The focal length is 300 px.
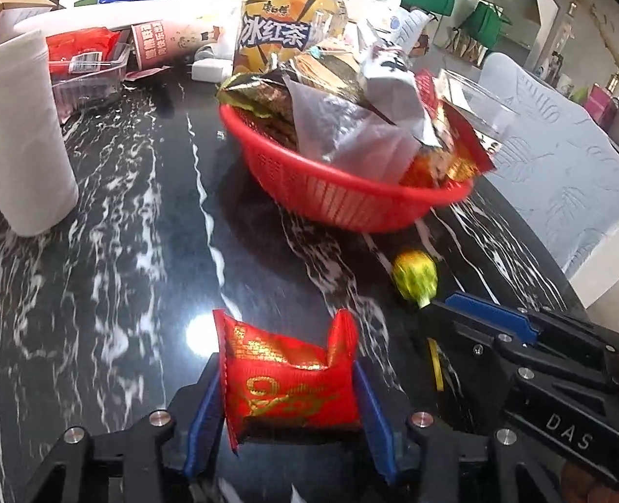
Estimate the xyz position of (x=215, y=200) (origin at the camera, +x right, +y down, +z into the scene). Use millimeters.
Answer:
(-61, -34, 188)

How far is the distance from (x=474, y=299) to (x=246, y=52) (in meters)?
0.281

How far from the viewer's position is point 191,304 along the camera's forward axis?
0.136 m

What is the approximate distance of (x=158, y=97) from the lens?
0.293 m

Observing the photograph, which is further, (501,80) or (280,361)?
(501,80)

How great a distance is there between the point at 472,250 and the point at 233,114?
0.205 meters

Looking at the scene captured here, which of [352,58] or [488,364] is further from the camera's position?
[352,58]

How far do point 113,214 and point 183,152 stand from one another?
85 millimetres

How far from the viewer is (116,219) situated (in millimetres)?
159

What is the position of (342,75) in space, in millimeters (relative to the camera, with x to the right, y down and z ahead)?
(21, -109, 160)

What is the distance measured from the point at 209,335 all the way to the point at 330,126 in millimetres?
111

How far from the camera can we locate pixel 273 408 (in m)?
0.086

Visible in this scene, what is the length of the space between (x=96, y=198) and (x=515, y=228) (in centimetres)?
39.7

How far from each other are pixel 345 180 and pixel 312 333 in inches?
2.89

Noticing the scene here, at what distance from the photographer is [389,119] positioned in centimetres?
13.9

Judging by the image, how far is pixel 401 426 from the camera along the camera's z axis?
70 millimetres

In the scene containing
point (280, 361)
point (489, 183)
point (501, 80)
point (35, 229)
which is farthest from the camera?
point (501, 80)

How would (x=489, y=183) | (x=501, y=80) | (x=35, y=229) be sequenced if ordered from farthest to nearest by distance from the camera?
(x=501, y=80) > (x=489, y=183) > (x=35, y=229)

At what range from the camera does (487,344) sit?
0.346ft

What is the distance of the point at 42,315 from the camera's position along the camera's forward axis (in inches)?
4.18

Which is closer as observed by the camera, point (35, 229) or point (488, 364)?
point (488, 364)

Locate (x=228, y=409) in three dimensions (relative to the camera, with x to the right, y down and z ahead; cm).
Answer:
(-2.8, 5.4, 9.0)

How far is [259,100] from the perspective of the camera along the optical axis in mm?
166
